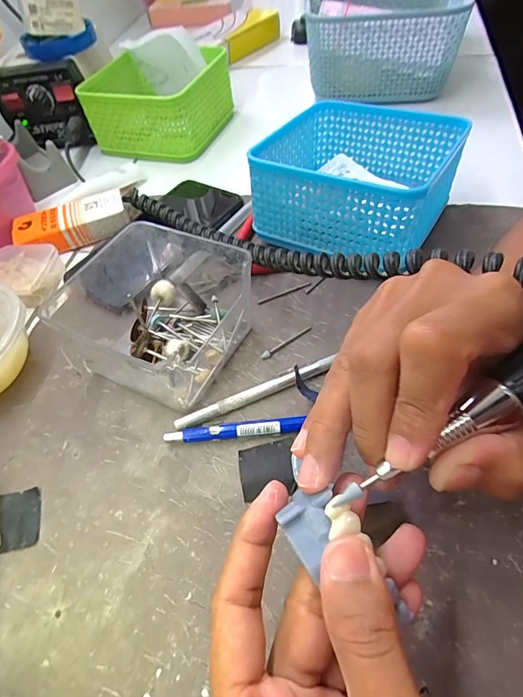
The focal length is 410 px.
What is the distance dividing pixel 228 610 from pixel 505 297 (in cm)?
14.2

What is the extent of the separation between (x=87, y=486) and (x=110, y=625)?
74 millimetres

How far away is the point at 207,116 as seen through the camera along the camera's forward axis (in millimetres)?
451

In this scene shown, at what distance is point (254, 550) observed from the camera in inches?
5.68

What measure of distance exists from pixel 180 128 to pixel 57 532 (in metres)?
0.383

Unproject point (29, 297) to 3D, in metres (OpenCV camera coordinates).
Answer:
(-0.186, -0.040, 0.325)

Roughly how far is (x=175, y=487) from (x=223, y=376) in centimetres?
7.7

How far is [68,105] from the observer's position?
1.497ft

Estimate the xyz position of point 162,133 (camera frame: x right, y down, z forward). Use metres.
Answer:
(-0.103, -0.219, 0.428)

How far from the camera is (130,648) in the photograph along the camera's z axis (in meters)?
0.179

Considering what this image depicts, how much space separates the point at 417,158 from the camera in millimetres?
352

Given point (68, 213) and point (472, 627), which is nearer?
point (472, 627)

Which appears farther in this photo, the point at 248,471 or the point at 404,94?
the point at 404,94

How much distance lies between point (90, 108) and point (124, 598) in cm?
46.2

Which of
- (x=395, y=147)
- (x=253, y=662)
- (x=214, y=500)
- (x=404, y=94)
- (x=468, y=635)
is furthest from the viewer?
(x=404, y=94)

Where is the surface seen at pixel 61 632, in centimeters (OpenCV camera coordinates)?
(-9.5, 13.6, 18.5)

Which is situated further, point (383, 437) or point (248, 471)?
point (248, 471)

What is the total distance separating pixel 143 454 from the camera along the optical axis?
0.239 m

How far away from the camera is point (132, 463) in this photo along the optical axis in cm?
23.5

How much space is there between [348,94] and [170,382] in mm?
405

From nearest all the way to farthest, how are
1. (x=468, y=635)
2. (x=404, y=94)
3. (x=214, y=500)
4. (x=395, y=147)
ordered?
(x=468, y=635) < (x=214, y=500) < (x=395, y=147) < (x=404, y=94)

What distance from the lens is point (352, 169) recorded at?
1.217 ft

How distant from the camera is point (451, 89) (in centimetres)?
48.5
